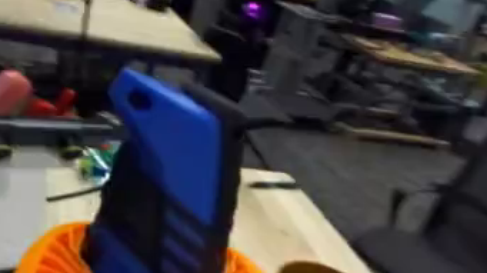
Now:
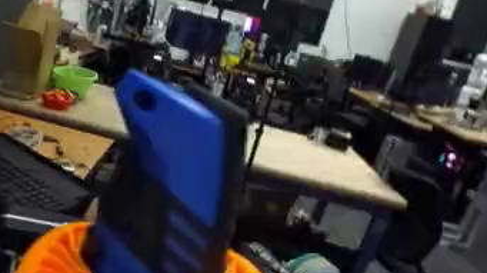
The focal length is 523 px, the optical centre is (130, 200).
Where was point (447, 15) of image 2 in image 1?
out of view
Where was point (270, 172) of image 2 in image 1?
[102, 41]
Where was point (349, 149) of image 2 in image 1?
[168, 10]
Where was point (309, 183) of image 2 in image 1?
[137, 48]
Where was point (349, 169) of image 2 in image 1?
[171, 31]
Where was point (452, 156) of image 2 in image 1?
[252, 7]
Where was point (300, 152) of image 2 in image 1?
[127, 18]
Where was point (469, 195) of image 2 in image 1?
[267, 42]
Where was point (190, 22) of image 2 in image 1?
out of view
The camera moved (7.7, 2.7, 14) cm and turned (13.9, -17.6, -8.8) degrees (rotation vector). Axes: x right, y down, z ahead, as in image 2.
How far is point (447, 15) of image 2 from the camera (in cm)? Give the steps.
In image 1: out of view, so can't triangulate
Depth by eye ≈ 570.0 cm
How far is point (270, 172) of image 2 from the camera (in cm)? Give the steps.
In image 1: (102, 41)
Lens distortion: small
Without the rotation = (102, 41) rotated by (-13.9, 17.6, 8.8) degrees = (279, 180)
Parallax in x = 279 - 270 = 9 px, too small to triangulate
Depth by eye ≈ 206.1 cm
